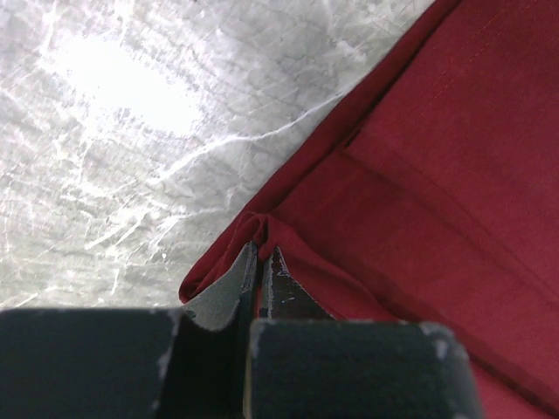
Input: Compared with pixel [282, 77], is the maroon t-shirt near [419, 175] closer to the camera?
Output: Nope.
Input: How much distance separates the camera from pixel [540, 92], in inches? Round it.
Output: I'd estimate 6 inches.
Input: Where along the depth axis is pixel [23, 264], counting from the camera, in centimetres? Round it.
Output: Its depth is about 18 centimetres.
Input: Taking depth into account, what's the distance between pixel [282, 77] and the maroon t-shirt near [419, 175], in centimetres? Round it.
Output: Looks like 8 centimetres.
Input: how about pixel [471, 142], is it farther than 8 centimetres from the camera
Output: Yep.
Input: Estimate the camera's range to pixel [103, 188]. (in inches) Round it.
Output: The camera is 6 inches from pixel [103, 188].
